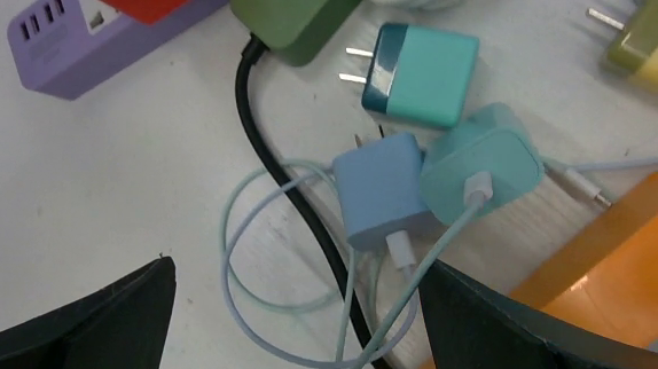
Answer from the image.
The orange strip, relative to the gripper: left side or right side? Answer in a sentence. I'd say right.
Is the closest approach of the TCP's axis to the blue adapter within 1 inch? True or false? false
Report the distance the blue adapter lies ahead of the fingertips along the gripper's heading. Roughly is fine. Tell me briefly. 2 inches in the pointing direction.
